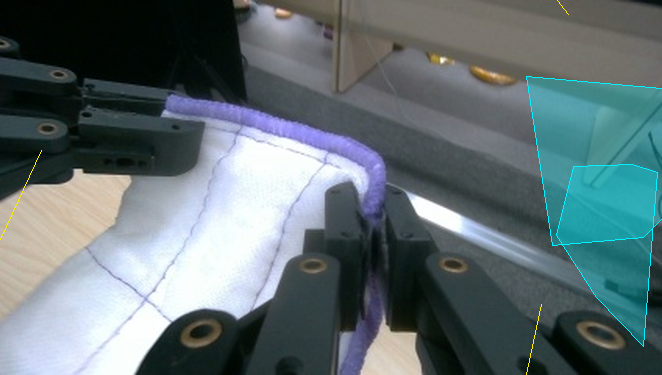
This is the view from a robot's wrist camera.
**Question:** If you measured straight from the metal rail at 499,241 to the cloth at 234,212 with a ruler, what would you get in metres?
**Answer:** around 1.214 m

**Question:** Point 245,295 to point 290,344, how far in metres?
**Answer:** around 0.053 m

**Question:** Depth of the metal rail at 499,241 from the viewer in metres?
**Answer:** around 1.145 m

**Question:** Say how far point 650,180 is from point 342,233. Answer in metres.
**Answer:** around 1.797 m

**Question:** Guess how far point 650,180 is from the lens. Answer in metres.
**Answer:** around 1.345 m

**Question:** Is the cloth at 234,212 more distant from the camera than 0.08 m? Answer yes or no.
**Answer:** yes

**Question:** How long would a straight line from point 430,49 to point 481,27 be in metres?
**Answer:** around 0.214 m

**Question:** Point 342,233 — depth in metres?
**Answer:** around 0.078 m

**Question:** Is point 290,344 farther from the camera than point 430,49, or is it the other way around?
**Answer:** point 430,49

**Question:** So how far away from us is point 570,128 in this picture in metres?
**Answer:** around 1.575 m

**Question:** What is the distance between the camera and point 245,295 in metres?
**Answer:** around 0.097 m

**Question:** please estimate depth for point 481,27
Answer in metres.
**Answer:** around 1.220 m

